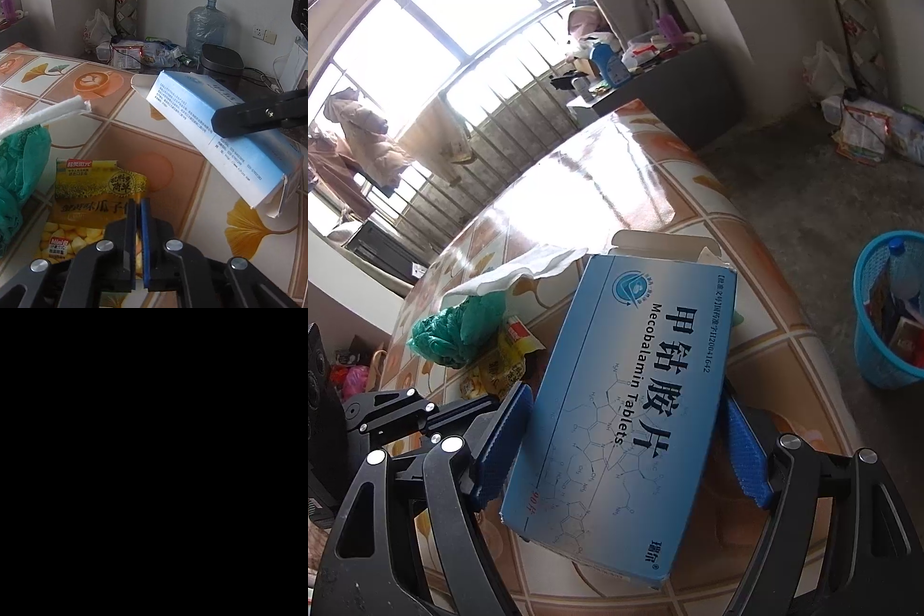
Question: Tell me how far it is between the spot at pixel (282, 163) and the dark cooker seen at (222, 64). Give it in centimeters. Digits only.
Answer: 96.3

Question: Of the yellow snack packet seen at (87, 199) and the dark cooker seen at (222, 64), is the latter farther from the camera?
Answer: Yes

Question: Estimate the camera's range to the patterned table seen at (6, 104). Give it in centimeters. Digits only.
Answer: 20.8

Question: Can you see whether the spot at pixel (175, 49) or the spot at pixel (104, 173) is farther from the camera?
Answer: spot at pixel (175, 49)

Question: Give me the depth of the spot at pixel (291, 154). Give it in centimeters. Digits only.
Answer: 12.4

Question: How much greater is the camera distance to the spot at pixel (282, 163) than to the spot at pixel (182, 255)? Give it in centimeters. Digits only.
Answer: 3.8

Question: Range to the spot at pixel (229, 6)? Give it in centimeters. Digits only.
Answer: 106.7

